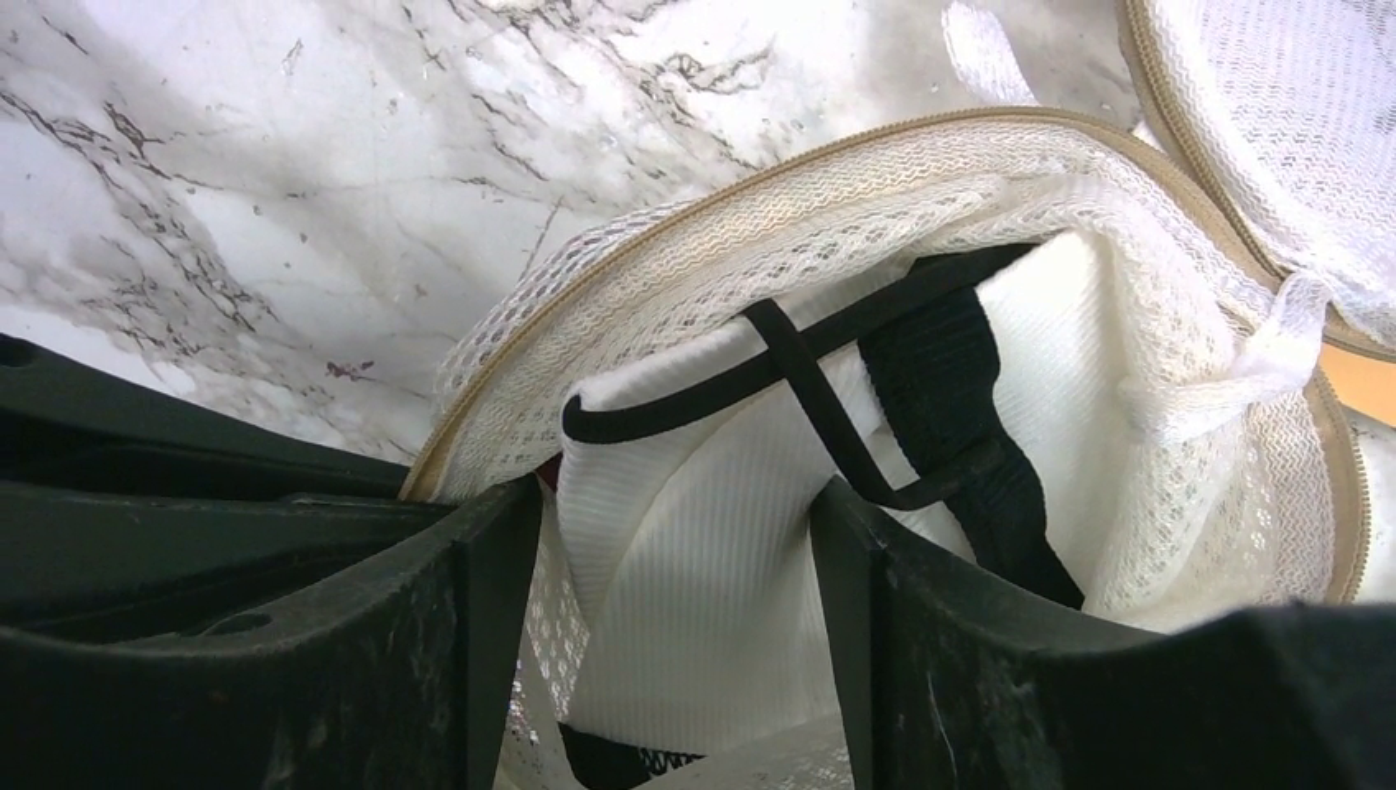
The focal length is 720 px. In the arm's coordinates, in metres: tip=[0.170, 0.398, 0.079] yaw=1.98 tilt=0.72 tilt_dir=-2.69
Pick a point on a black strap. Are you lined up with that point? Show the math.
Black strap: at (932, 353)
Where the gripper would land if it went straight down: (670, 487)
Gap right in the picture ≈ 0.044 m
Gap up in the picture ≈ 0.031 m
Picture right, in the arm's axes = (cos(yaw), sin(yaw)) = (cos(1.98), sin(1.98)) = (-0.398, 0.917)
Picture up, in the arm's axes = (-sin(yaw), cos(yaw)) = (-0.917, -0.398)
Move = gap right × picture right + gap up × picture up = 0.044 × (-0.398, 0.917) + 0.031 × (-0.917, -0.398) = (-0.046, 0.028) m
Target = tip + move = (0.170, 0.398) + (-0.046, 0.028) = (0.124, 0.426) m
Length of the move = √((-0.046)² + 0.028²) = 0.054 m
Lined up (within 0.02 m)? 0.054 ≥ 0.02, so no
